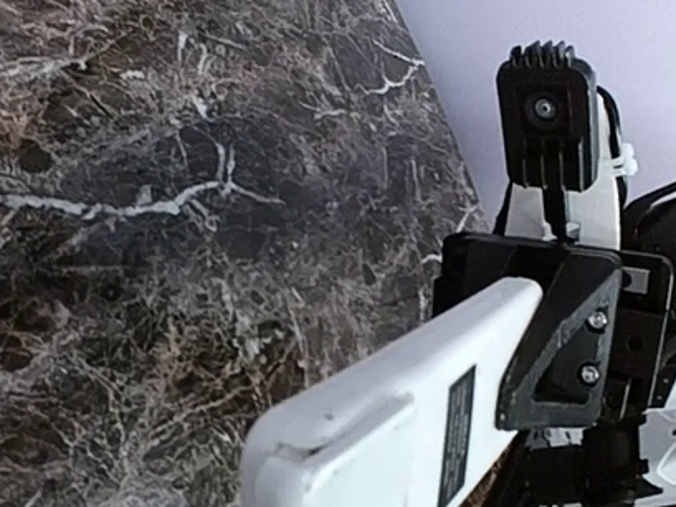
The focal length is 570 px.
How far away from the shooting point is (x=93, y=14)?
0.26 meters

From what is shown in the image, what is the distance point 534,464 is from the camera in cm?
53.6

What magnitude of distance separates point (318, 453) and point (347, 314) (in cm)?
28.6

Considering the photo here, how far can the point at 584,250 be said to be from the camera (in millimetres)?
203

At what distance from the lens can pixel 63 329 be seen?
0.21 meters

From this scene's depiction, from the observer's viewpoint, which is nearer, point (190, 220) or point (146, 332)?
point (146, 332)

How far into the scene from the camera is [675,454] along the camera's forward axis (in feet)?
1.38

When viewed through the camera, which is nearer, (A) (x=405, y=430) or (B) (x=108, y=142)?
(A) (x=405, y=430)

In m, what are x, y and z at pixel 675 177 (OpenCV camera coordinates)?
(0.402, -0.093, 0.591)

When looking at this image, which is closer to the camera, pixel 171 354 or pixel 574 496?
pixel 171 354

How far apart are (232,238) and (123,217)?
2.74 inches

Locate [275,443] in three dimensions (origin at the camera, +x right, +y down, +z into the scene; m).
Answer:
(-0.010, 0.030, 0.086)

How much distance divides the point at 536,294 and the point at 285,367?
0.17 m

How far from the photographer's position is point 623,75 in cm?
59.1

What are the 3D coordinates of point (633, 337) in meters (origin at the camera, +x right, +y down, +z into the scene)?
(0.117, 0.032, 0.202)

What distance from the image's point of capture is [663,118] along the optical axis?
581mm

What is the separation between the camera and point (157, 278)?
0.835 ft

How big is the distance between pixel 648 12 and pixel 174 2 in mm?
537

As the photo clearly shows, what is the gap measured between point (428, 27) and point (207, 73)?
456mm

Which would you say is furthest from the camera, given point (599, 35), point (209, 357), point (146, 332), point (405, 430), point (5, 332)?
point (599, 35)

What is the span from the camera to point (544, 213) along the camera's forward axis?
222 millimetres

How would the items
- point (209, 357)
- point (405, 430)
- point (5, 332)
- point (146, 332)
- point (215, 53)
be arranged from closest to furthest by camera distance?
point (405, 430) < point (5, 332) < point (146, 332) < point (209, 357) < point (215, 53)

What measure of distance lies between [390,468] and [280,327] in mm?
218
